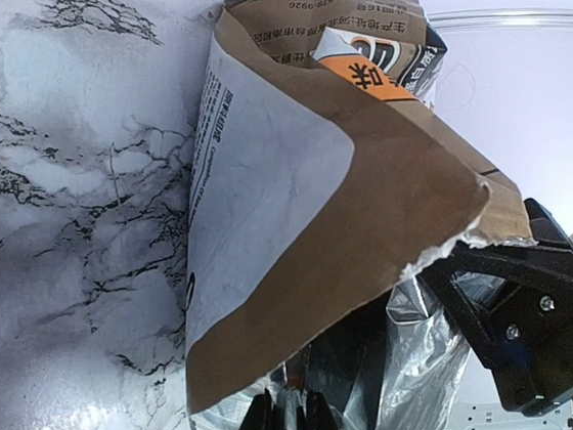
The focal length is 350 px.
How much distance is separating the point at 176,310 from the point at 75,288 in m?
0.052

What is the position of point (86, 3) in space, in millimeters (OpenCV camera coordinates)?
(-75, -81, 99)

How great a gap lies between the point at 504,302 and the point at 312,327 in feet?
0.345

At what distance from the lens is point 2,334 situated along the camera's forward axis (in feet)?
0.227

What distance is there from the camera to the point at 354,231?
8.2 centimetres

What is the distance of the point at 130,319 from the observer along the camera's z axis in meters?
0.116

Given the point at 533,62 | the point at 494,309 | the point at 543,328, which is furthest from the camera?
the point at 533,62

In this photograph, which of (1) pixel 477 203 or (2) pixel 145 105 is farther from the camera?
(2) pixel 145 105

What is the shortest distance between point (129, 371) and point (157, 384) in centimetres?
1.7

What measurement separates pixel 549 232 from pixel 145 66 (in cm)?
19.5

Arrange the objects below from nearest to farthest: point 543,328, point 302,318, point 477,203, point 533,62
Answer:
point 477,203 → point 302,318 → point 543,328 → point 533,62

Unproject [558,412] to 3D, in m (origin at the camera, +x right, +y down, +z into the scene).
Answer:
(0.376, 0.266, 0.318)

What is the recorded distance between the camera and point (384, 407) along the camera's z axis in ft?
0.485

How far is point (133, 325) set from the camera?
0.117 metres

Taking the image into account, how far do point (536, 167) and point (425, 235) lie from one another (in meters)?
0.720

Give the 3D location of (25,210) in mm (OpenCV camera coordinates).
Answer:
(-77, -2, 81)

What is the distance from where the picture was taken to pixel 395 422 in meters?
0.146

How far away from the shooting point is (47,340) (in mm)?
83

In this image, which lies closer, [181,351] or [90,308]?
[90,308]

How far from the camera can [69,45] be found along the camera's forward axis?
0.310 ft

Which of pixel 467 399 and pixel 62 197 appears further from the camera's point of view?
pixel 467 399

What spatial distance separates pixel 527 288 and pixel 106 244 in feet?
0.557

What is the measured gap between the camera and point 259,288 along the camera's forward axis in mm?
100
